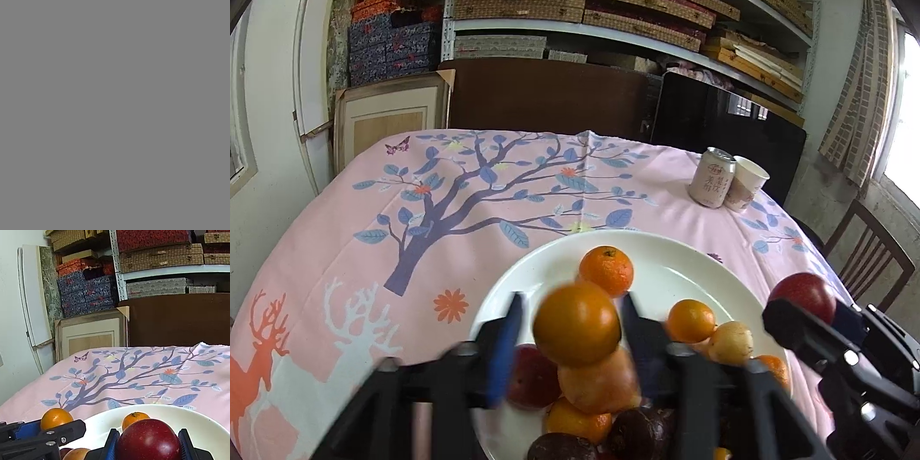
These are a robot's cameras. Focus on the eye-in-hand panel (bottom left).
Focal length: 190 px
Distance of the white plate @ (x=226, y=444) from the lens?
Depth: 179 millimetres.
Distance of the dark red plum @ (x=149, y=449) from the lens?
Depth: 86 millimetres.
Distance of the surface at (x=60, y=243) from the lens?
Depth: 1450 millimetres.
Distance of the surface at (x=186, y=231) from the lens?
Depth: 897 millimetres.
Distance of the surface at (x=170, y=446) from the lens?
Depth: 88 millimetres.
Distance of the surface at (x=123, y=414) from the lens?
Depth: 284 millimetres.
